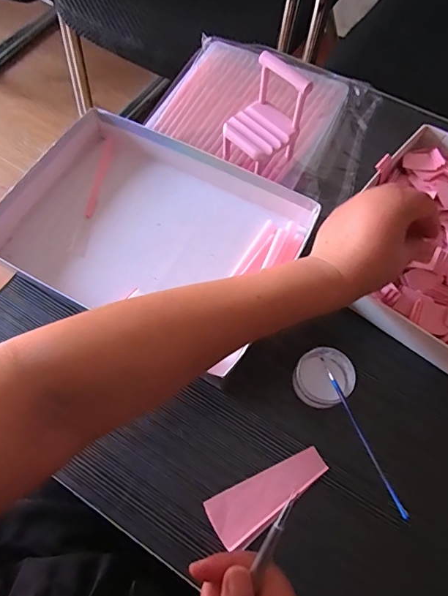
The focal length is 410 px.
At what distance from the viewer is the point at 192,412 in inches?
14.40

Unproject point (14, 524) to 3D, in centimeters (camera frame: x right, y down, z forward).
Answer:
(-19.3, 20.9, 35.9)

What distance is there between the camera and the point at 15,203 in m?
0.435

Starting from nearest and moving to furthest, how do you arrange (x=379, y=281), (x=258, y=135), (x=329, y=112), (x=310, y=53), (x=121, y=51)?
(x=379, y=281)
(x=258, y=135)
(x=329, y=112)
(x=310, y=53)
(x=121, y=51)

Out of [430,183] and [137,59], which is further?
[137,59]

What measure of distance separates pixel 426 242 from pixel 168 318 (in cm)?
26.1

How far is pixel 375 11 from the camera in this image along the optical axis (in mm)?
847

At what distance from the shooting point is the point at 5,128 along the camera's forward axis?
1341 mm

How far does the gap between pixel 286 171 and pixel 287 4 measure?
1.141 ft

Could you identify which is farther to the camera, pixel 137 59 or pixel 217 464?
pixel 137 59

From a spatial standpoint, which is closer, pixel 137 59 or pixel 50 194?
pixel 50 194

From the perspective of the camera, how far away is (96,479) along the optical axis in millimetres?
338

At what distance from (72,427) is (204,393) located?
0.161 m

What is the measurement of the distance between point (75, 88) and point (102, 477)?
106.8 cm

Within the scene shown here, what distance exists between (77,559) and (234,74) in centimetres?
58.8

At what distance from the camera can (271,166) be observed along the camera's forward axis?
493 mm

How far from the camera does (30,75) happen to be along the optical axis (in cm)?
135.6

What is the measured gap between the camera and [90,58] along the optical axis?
46.64 inches

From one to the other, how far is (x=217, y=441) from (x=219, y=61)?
0.492 meters

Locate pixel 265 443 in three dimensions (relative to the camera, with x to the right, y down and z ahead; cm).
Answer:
(3.7, 13.1, 36.2)

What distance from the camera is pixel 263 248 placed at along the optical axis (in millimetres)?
436

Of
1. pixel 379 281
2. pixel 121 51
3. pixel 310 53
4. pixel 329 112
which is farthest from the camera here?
pixel 121 51

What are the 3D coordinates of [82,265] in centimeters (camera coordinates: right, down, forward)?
(-15.1, -3.4, 42.8)
